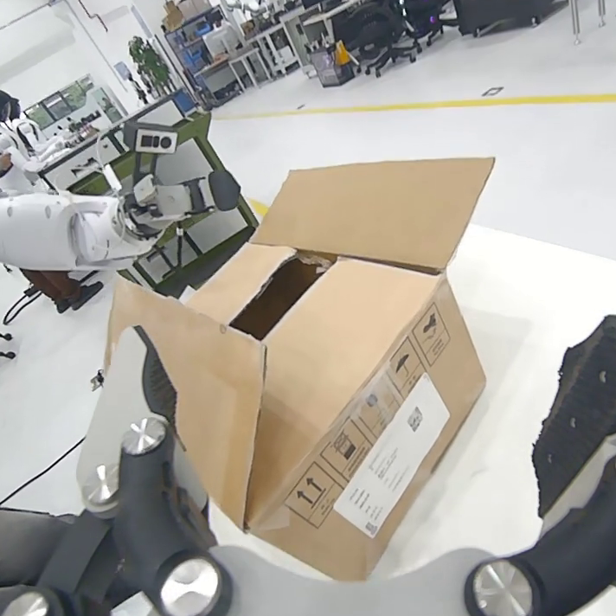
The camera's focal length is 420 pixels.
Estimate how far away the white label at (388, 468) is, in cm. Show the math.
Physical span ≈ 12.5 cm
Opposite edges: (352, 523), (439, 395)
Span in pixels = √((439 - 352)² + (523 - 395)²) = 155 px
Depth = focal length · physical span / span in pixels = 420 · 12.5 / 155 = 33.9 cm
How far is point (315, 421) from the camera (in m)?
0.285
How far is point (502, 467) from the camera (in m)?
0.368
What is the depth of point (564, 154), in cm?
189.7
